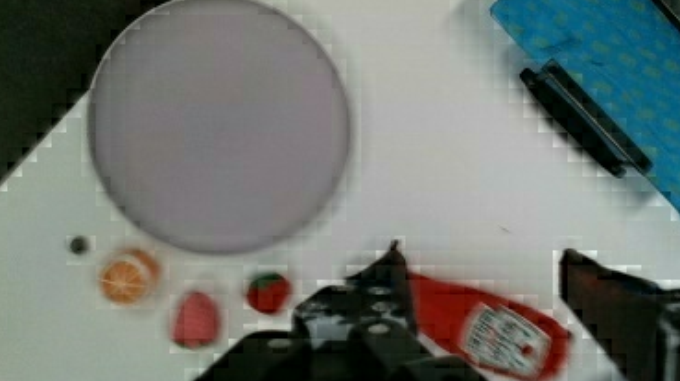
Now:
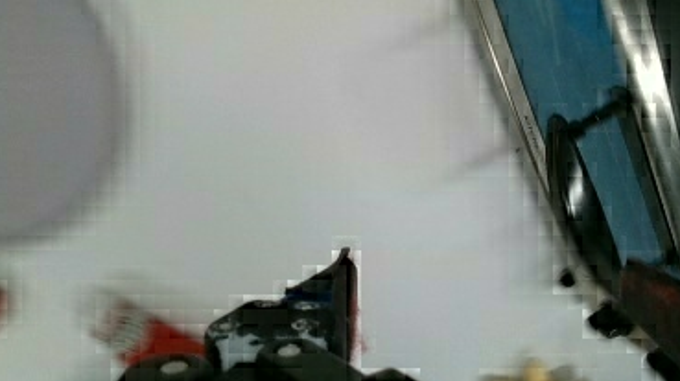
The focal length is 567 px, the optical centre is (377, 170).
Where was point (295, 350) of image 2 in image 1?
on the gripper
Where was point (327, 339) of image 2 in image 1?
on the gripper
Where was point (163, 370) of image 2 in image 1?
on the gripper
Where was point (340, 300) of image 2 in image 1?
on the gripper
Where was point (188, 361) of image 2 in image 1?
on the gripper
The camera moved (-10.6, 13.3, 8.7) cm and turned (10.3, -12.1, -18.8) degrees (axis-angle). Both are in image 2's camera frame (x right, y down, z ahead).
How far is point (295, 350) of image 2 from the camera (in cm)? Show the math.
Match in image 1: it moves with the camera, so can't triangulate
Depth by eye ≈ 10.2 cm
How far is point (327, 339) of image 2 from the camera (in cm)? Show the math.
Match in image 1: it moves with the camera, so can't triangulate
Depth by eye ≈ 11.2 cm
